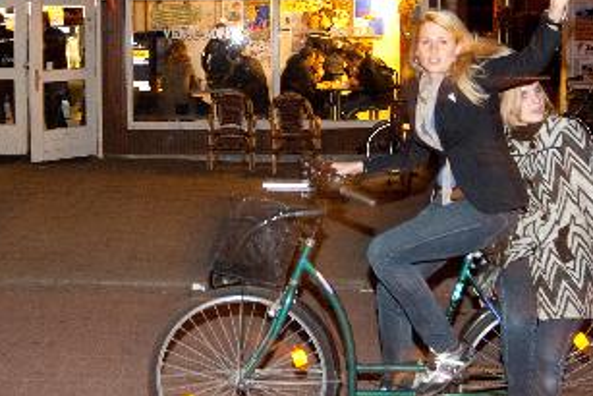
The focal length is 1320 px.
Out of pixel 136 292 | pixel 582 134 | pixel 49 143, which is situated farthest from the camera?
pixel 49 143

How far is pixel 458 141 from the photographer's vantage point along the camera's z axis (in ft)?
17.6

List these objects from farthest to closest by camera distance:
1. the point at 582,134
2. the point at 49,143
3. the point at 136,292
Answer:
1. the point at 49,143
2. the point at 136,292
3. the point at 582,134

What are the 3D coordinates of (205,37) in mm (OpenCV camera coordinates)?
(-1256, -2218, 18276)

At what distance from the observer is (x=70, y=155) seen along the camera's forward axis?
17687mm

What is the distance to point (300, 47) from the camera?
1836 cm

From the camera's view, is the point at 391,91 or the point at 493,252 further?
the point at 391,91

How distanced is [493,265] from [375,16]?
43.8ft

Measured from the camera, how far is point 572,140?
5.24 meters

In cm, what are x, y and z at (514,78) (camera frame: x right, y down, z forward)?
(85, -46, 519)

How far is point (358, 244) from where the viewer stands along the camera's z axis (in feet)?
37.3

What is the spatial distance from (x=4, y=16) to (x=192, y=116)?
2.86 meters

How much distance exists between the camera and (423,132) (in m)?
5.56

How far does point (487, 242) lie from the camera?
17.8 feet

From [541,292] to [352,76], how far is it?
13.2 m

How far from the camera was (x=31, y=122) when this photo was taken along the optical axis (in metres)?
17.2

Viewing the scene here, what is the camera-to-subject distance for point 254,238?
5498 mm

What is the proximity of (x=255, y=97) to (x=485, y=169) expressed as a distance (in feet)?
42.7

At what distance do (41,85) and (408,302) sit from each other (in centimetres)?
1242

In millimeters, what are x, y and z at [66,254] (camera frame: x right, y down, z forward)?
(-1870, 456, 10692)

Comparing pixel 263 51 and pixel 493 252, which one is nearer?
pixel 493 252

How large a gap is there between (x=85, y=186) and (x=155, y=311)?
21.2 ft
